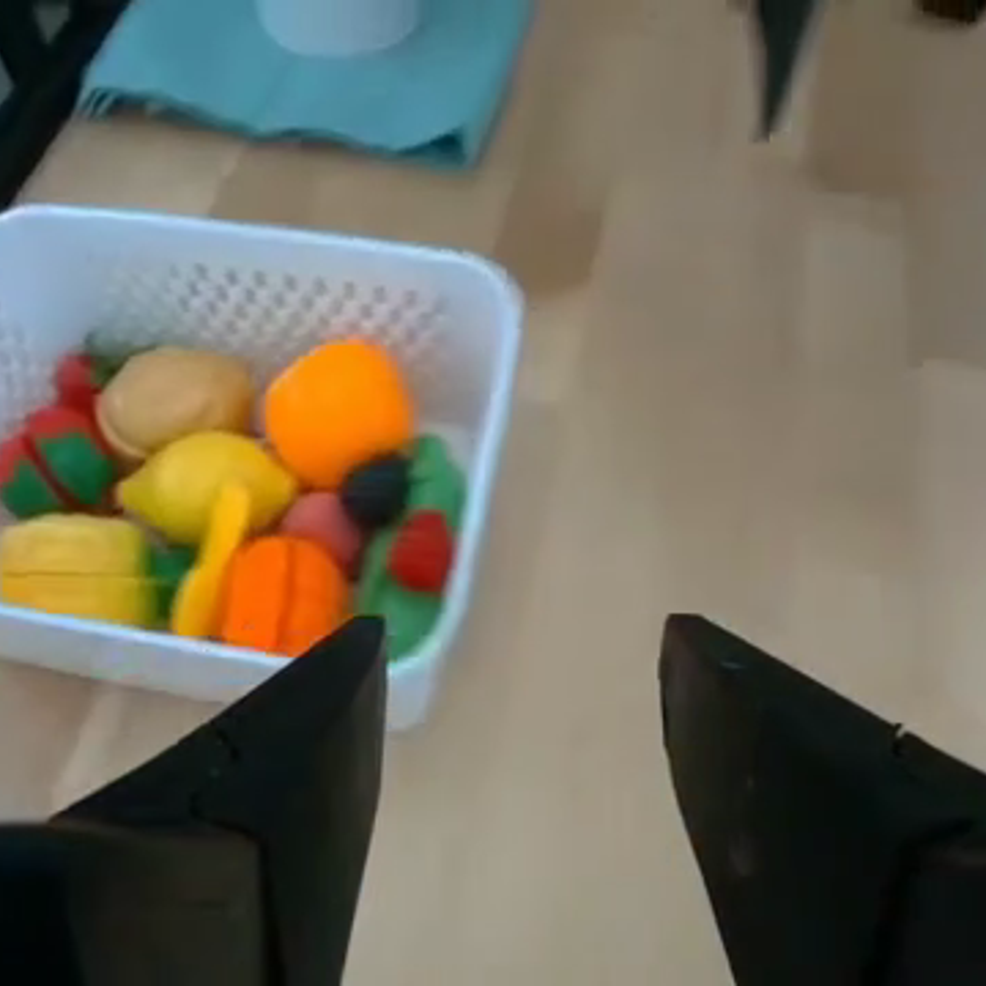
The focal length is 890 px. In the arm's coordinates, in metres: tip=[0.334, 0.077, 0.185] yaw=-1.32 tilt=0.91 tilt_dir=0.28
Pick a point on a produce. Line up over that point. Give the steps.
Produce: pixel (171, 491)
Where the gripper would land: (504, 890)
Gap right in the picture ≈ -0.110 m
Gap up in the picture ≈ 0.121 m
Picture right, in the arm's axes = (cos(yaw), sin(yaw)) = (cos(-1.32), sin(-1.32)) = (0.248, -0.969)
Picture up, in the arm's axes = (-sin(yaw), cos(yaw)) = (0.969, 0.248)
Move = gap right × picture right + gap up × picture up = -0.110 × (0.248, -0.969) + 0.121 × (0.969, 0.248) = (0.090, 0.137) m
New position = tip + move = (0.334, 0.077) + (0.090, 0.137) = (0.424, 0.214) m
Length of the move = √(0.090² + 0.137²) = 0.164 m
Lined up before the move (within 0.02 m)? 0.164 ≥ 0.02, so no
